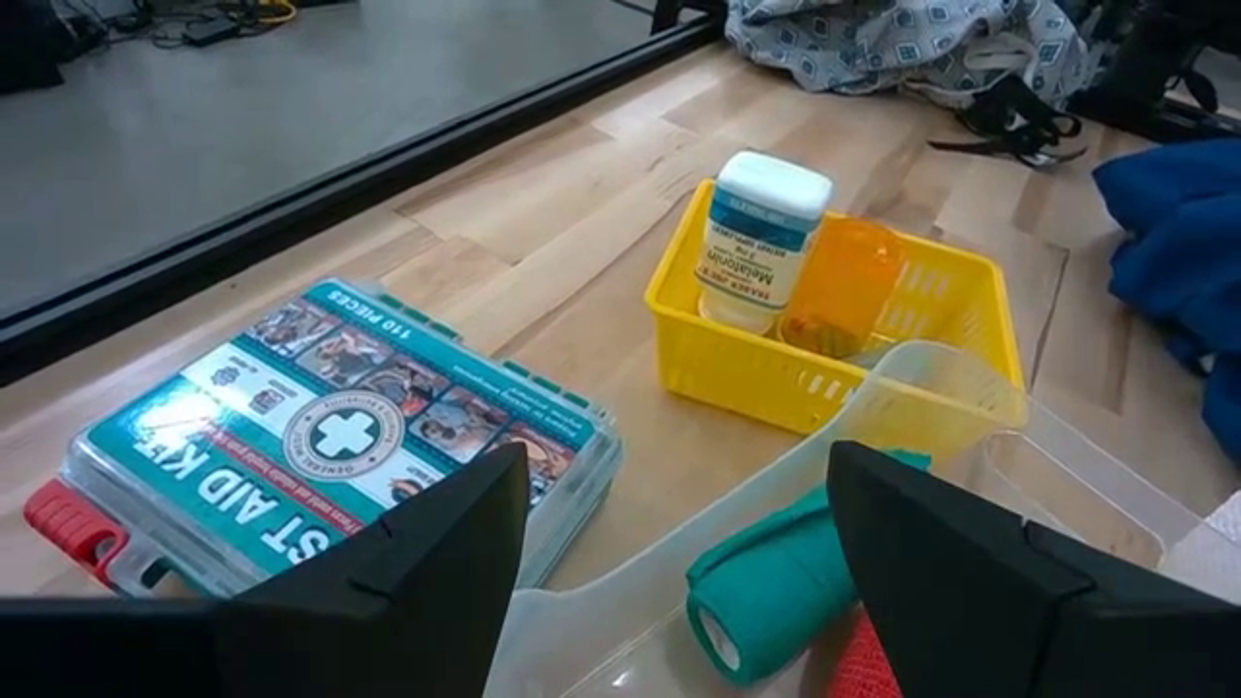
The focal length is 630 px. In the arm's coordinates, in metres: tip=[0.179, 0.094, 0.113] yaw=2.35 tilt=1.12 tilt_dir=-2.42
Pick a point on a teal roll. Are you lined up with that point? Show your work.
Teal roll: at (772, 592)
Going straight down, the gripper lands at: (616, 690)
Offset right in the picture ≈ 0.047 m
Offset up in the picture ≈ 0.022 m
Picture right, in the arm's axes = (cos(yaw), sin(yaw)) = (cos(2.35), sin(2.35)) = (-0.703, 0.711)
Picture up, in the arm's axes = (-sin(yaw), cos(yaw)) = (-0.711, -0.703)
Move = offset right * picture right + offset up * picture up = 0.047 * (-0.703, 0.711) + 0.022 * (-0.711, -0.703) = (-0.049, 0.018) m
New position = tip + move = (0.179, 0.094) + (-0.049, 0.018) = (0.130, 0.112) m
Length of the move = sqrt((-0.049)^2 + 0.018^2) = 0.052 m
Lined up (within 0.02 m)? 0.052 >= 0.02, so no
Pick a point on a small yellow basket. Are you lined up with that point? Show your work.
Small yellow basket: at (733, 369)
Going straight down, the gripper lands at: (616, 690)
Offset right in the picture ≈ 0.045 m
Offset up in the picture ≈ 0.116 m
Picture right, in the arm's axes = (cos(yaw), sin(yaw)) = (cos(2.35), sin(2.35)) = (-0.703, 0.711)
Picture up, in the arm's axes = (-sin(yaw), cos(yaw)) = (-0.711, -0.703)
Move = offset right * picture right + offset up * picture up = 0.045 * (-0.703, 0.711) + 0.116 * (-0.711, -0.703) = (-0.114, -0.050) m
New position = tip + move = (0.179, 0.094) + (-0.114, -0.050) = (0.065, 0.044) m
Length of the move = sqrt((-0.114)^2 + (-0.050)^2) = 0.124 m
Lined up (within 0.02 m)? 0.124 >= 0.02, so no
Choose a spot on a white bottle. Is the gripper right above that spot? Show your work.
White bottle: at (772, 194)
Going straight down, the gripper lands at: (616, 690)
Offset right in the picture ≈ 0.057 m
Offset up in the picture ≈ 0.169 m
Picture right, in the arm's axes = (cos(yaw), sin(yaw)) = (cos(2.35), sin(2.35)) = (-0.703, 0.711)
Picture up, in the arm's axes = (-sin(yaw), cos(yaw)) = (-0.711, -0.703)
Move = offset right * picture right + offset up * picture up = 0.057 * (-0.703, 0.711) + 0.169 * (-0.711, -0.703) = (-0.160, -0.078) m
New position = tip + move = (0.179, 0.094) + (-0.160, -0.078) = (0.019, 0.016) m
Length of the move = sqrt((-0.160)^2 + (-0.078)^2) = 0.178 m
Lined up (within 0.02 m)? 0.178 >= 0.02, so no
